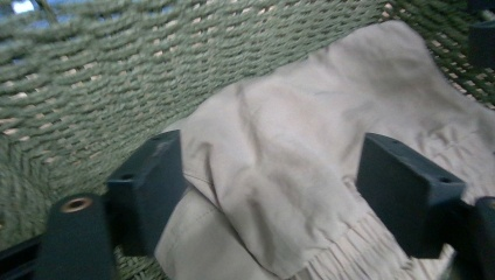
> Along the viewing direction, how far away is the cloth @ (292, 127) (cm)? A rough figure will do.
approximately 19 cm
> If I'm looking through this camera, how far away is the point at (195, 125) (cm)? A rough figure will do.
approximately 17 cm
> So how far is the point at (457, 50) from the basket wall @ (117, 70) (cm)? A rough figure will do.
approximately 31 cm
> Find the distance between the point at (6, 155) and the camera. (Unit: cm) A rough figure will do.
approximately 13 cm
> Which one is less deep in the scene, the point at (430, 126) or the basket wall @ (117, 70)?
the basket wall @ (117, 70)
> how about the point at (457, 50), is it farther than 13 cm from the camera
yes
